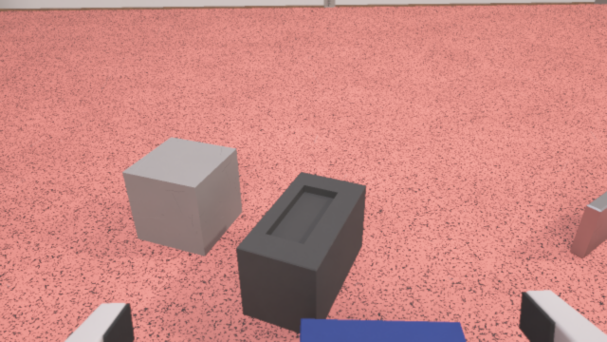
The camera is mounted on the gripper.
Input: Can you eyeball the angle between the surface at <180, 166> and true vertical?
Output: Approximately 90°
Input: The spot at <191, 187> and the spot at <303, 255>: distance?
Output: Approximately 8cm
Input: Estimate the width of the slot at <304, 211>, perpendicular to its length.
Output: Approximately 2cm
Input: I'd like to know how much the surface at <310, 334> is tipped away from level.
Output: Approximately 0°
